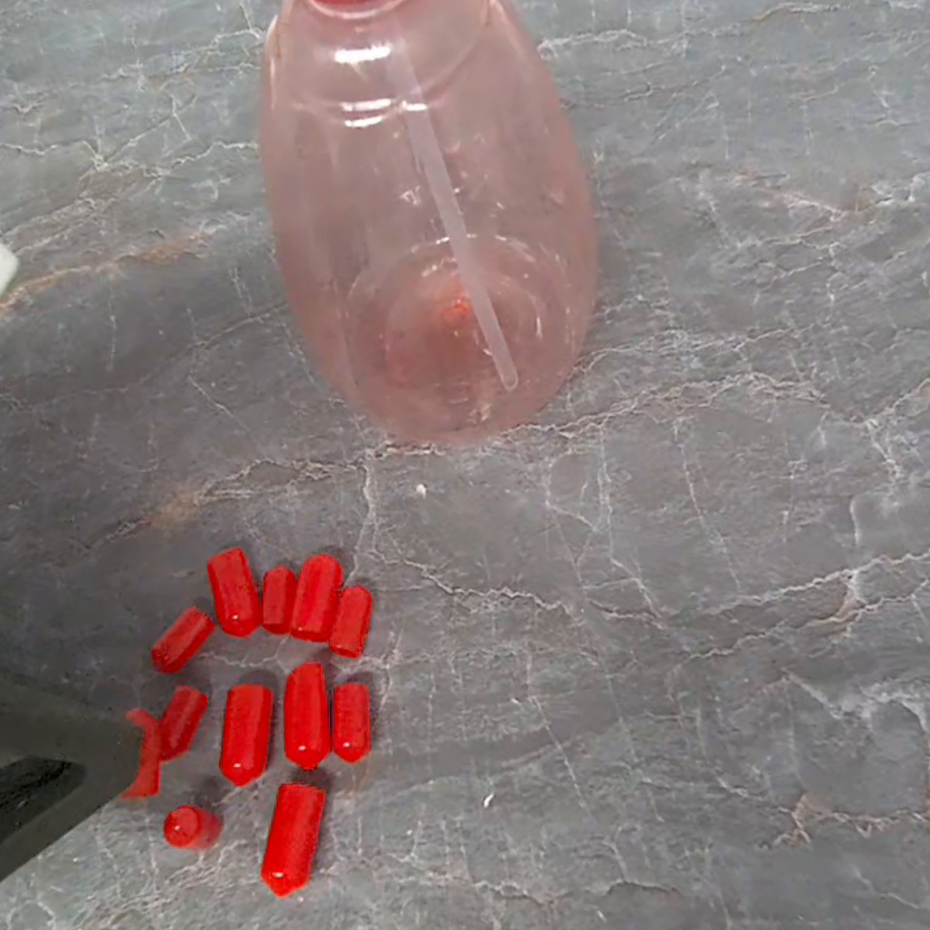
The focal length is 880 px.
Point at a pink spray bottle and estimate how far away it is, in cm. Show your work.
Pixel: (427, 183)
Endpoints: (261, 121), (540, 58)
Apparent size = sqrt((540 - 261)^2 + (121 - 58)^2) = 286 px
Real size ≈ 6.4 cm
Depth = focal length * real size / apparent size = 880 * 6.4 / 286 = 19.7 cm
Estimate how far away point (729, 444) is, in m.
0.252
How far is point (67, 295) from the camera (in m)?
0.315
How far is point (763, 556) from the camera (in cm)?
23.7
